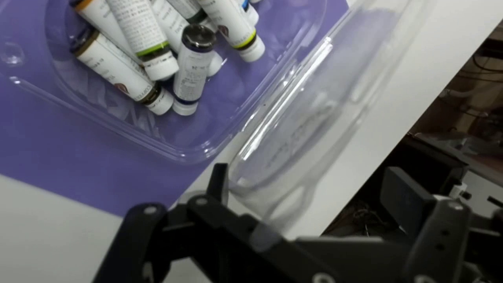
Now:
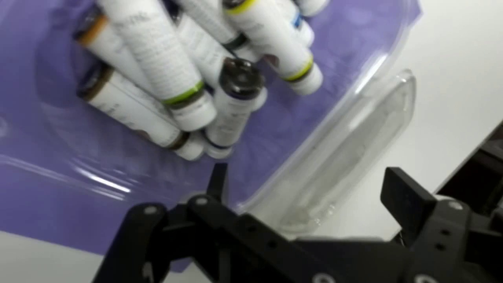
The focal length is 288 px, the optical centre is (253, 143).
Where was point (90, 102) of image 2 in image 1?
[79, 57]
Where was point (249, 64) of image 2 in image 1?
[203, 27]
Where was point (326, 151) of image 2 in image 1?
[277, 118]
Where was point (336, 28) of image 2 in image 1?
[277, 12]
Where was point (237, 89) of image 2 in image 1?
[196, 44]
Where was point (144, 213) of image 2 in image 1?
on the gripper
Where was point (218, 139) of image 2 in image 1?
[182, 93]
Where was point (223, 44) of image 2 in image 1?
[186, 18]
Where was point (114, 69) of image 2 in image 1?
[101, 32]
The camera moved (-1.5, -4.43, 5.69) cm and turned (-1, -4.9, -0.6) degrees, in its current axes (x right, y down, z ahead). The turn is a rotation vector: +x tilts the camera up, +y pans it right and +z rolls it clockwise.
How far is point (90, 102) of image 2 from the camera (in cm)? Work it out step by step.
In image 1: (79, 57)
Lens distortion: small
Corrected for the turn = (79, 57) rotated by (1, 4.9, 0.6) degrees = (111, 54)
Parallax in y = 54 − 102 = -48 px
Pixels from centre = 54 − 143 = -89 px
Depth = (focal length × move down − pixels from centre × move ahead) / parallax = (288 × (-4.43) − (-89) × 5.69) / (-48) = (-1275.84 − (-506.41)) / (-48) = -769.43 / (-48) = 16.0 cm
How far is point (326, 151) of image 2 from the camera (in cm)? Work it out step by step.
In image 1: (277, 118)
Lens distortion: small
Corrected for the turn = (277, 118) rotated by (1, 4.9, 0.6) degrees = (302, 113)
Parallax in y = 113 − 151 = -38 px
Pixels from centre = 113 − 143 = -30 px
Depth = (focal length × move down − pixels from centre × move ahead) / parallax = (288 × (-4.43) − (-30) × 5.69) / (-38) = (-1275.84 − (-170.7)) / (-38) = -1105.14 / (-38) = 29.1 cm
